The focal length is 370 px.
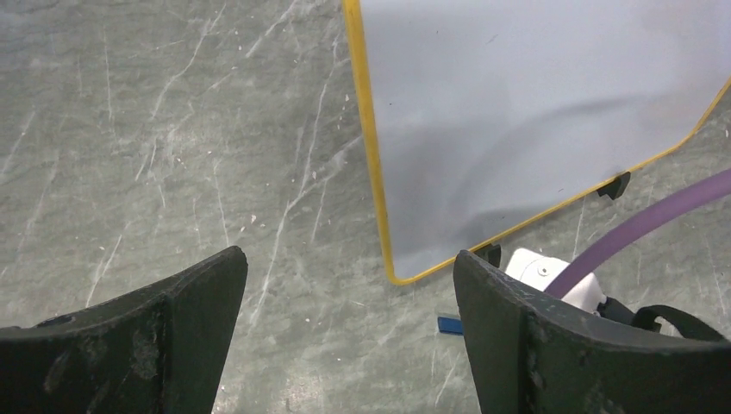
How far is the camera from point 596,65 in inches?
8.90

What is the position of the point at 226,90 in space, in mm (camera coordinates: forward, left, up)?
(343, 128, 110)

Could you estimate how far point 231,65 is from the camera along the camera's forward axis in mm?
347

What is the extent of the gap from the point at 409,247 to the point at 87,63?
0.33 m

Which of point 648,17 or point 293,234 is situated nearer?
point 648,17

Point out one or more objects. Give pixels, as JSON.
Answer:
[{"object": "purple cable", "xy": [655, 222]}]

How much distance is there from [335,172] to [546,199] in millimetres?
191

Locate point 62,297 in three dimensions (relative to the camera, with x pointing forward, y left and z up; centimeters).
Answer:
(30.2, 24.8, -7.3)

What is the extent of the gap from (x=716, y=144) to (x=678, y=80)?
21.0 cm

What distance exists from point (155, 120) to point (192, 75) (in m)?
0.05

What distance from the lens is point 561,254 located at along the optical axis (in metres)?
0.37

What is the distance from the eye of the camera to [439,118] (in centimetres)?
19.9

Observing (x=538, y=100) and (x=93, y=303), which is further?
(x=93, y=303)

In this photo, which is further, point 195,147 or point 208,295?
point 195,147

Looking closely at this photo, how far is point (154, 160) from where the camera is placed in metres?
0.33

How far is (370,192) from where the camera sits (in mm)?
352

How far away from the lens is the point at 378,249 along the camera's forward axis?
346mm

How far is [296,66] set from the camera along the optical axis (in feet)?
1.17
